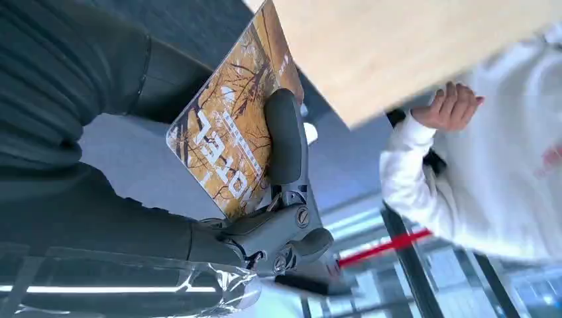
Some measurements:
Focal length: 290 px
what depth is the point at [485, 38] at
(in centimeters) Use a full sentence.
The z-distance from the camera to the point at [485, 38] is 44.3 centimeters.
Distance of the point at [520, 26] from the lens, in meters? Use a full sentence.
In this image, the depth of the point at [520, 26] is roughly 0.437 meters.
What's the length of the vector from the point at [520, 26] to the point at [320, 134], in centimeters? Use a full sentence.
A string stretched from the point at [520, 26] to the point at [320, 134] would measure 136.2 centimeters.
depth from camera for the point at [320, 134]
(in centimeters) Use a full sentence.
The point at [320, 134] appears at a camera distance of 179.3 centimeters.
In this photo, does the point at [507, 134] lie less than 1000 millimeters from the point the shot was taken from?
Yes.
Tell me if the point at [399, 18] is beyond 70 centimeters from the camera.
No.
